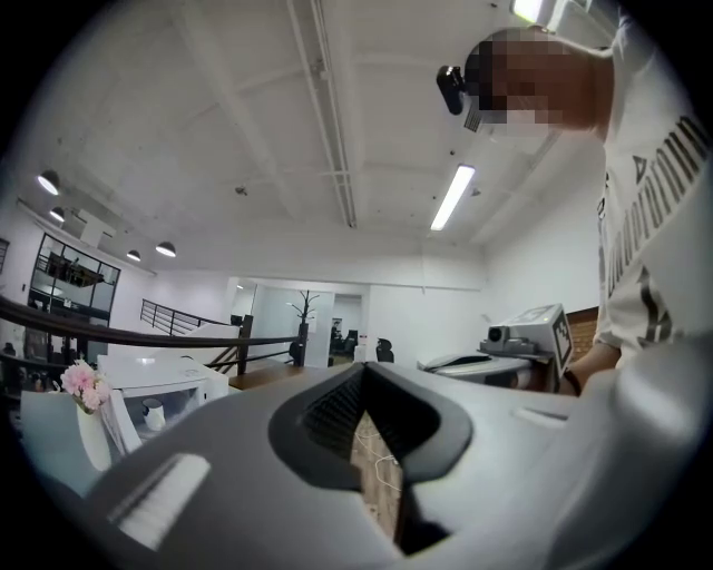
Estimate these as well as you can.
Query: How do the point at (211, 285) and the point at (499, 290) compare, which is closer to the camera?
Result: The point at (499, 290)
Query: Need to know if the point at (342, 186) is further from the camera than the point at (369, 253). (Y/N)
Result: N
Query: Guess how far the point at (259, 167) is from the lens.
Result: 2.19 m
Query: Please report the distance between the lens and the point at (365, 273).
Result: 3.37 m
Query: Where along the depth axis is the point at (240, 151), counting from the camera?
Result: 1.96 m
Query: Find the real distance, not the image one, between the point at (369, 253) and the point at (240, 151).
Result: 3.01 m
